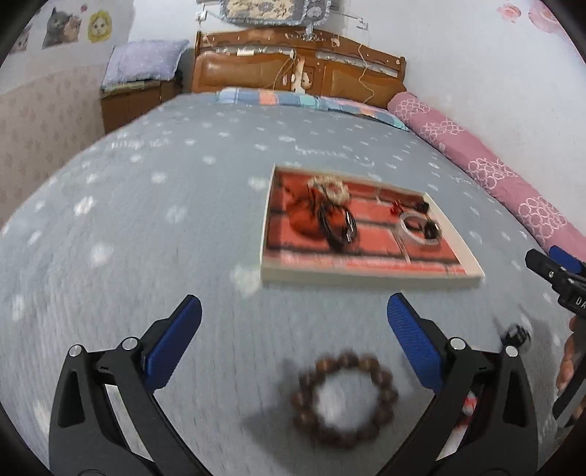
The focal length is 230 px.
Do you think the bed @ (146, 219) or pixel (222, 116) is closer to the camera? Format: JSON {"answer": "bed @ (146, 219)"}
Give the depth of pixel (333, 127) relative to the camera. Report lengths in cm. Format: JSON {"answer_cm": 90.5}
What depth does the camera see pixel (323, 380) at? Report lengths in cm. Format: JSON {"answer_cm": 16.7}
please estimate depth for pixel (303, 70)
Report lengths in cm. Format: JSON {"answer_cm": 141.2}
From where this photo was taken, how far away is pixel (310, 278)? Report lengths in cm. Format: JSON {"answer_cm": 23.2}
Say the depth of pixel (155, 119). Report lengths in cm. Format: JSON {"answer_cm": 76.6}
